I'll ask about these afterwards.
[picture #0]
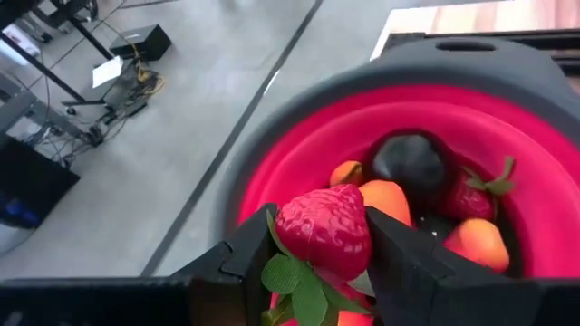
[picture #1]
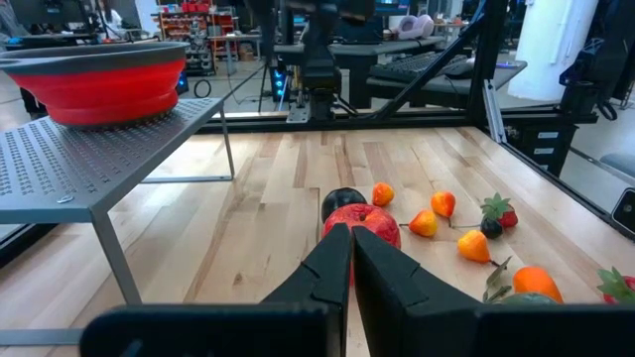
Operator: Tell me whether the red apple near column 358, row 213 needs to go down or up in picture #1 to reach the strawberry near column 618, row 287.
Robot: down
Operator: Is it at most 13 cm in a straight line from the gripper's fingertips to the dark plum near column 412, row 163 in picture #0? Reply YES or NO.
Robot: YES
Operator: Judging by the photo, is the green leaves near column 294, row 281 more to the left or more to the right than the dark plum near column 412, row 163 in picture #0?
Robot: left
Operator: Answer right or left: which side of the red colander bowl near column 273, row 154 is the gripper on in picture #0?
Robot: right
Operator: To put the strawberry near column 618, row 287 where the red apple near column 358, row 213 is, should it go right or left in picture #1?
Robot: left
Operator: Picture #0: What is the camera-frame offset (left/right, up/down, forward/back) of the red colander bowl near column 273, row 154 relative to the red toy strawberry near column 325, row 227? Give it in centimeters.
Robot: left by 2.3 cm, up by 2.6 cm, forward by 11.6 cm
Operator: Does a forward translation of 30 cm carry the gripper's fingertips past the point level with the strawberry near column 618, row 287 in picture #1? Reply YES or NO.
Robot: YES
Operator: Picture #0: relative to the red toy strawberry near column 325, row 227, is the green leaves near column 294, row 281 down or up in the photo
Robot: down
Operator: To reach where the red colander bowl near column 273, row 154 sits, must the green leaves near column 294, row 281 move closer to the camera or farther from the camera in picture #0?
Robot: farther
